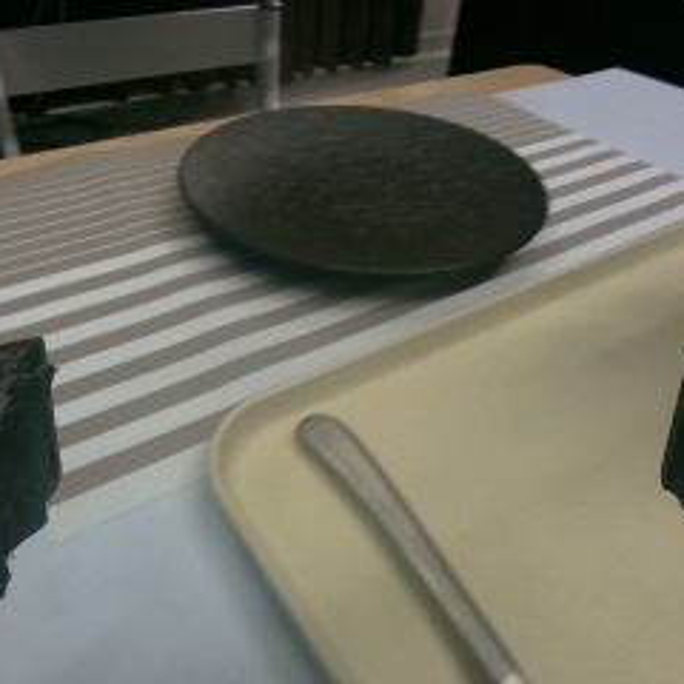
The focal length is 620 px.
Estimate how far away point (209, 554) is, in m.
0.196
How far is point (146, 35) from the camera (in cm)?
161.9
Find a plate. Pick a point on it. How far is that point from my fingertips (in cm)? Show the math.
Where the fingertips would meet: pixel (354, 383), depth ≈ 11.4 cm
Plate: pixel (360, 183), depth ≈ 37.9 cm
Ahead = object depth - fingertip depth = 37.9 - 11.4 = 26.5 cm
Right of the fingertips ≈ 2.6 cm
Down from the fingertips ≈ -10.5 cm
Distance = sqrt(ahead^2 + right^2 + down^2) = sqrt(26.5^2 + 2.6^2 + (-10.5)^2) = 28.6 cm
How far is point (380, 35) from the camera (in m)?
2.520
